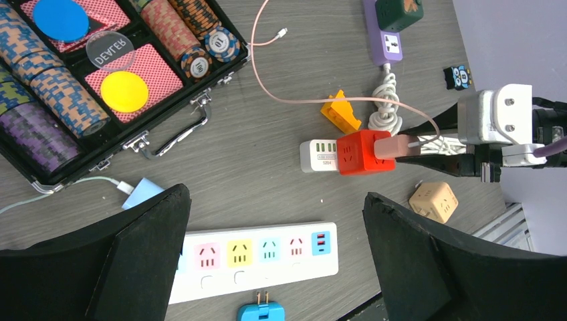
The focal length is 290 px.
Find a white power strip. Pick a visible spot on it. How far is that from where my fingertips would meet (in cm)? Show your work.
Where the fingertips would meet: pixel (277, 196), depth ≈ 14.9 cm
White power strip: pixel (235, 260), depth ≈ 37.0 cm
Forward = object depth - fingertip depth = 37.0 - 14.9 = 22.1 cm
Right of the fingertips ≈ -5.9 cm
Down from the fingertips ≈ 10.9 cm
Total distance = √(forward² + right² + down²) = √(22.1² + (-5.9)² + 10.9²) = 25.3 cm
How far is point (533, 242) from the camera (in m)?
0.739
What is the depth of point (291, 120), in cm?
46.4
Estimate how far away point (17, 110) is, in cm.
27.5
